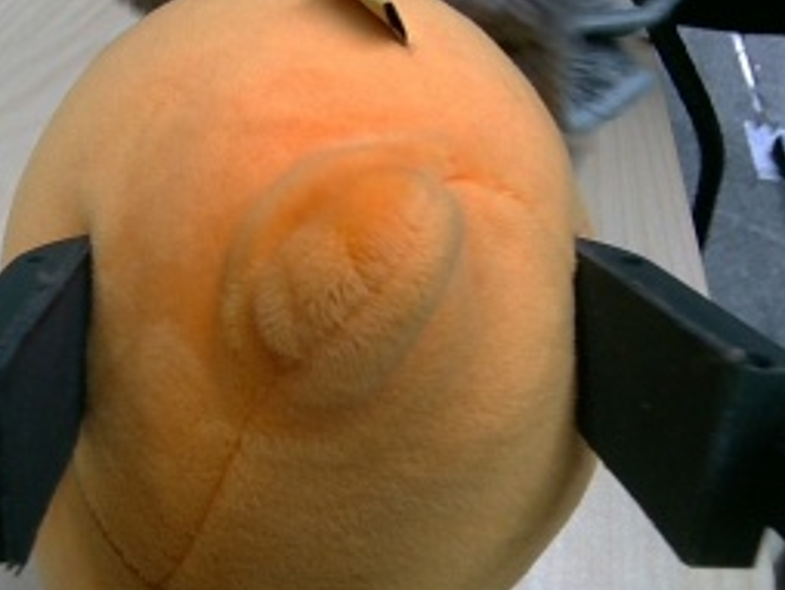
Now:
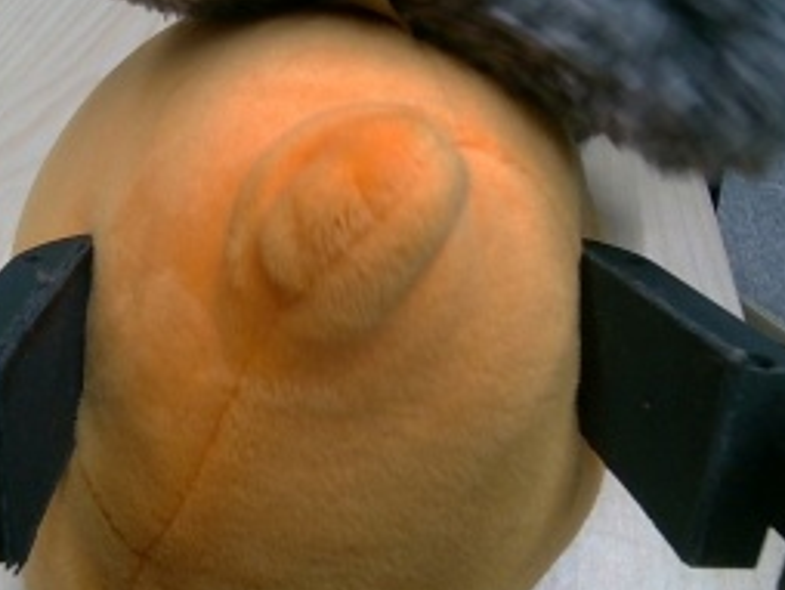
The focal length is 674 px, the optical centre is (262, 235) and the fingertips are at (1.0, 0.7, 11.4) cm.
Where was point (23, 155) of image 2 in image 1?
[27, 116]
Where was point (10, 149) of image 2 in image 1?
[14, 108]
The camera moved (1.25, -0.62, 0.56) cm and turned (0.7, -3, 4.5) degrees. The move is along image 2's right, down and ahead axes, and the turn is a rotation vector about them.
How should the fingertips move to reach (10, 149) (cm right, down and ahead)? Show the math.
Match in image 1: (14, 108)
Lens distortion: small
Without the rotation = (14, 108) rotated by (-0.7, 3, -4.5) degrees = (45, 137)
Disparity in x = 45 - 10 = 35 px
Pixels from centre = 45 - 262 = -217 px
Depth = (focal length * move right - pixels from centre * move ahead) / disparity = (674 * 1.25 - (-217) * 0.56) / 35 = (842.5 - (-121.52)) / 35 = 964.02 / 35 = 27.5 cm
Right of the camera = (x - centre x) * depth / focal length = (10 - 262) * 27.5 / 674 = -10.3 cm
Down from the camera = (y - centre y) * depth / focal length = (149 - 235) * 27.5 / 674 = -3.5 cm
From the fingertips = (right, down, depth) - fingertips = (-10.3, -3.5, 27.5) - (1.0, 0.7, 11.4) = (-11.3, -4.2, 16.1) cm
Between the fingers? no
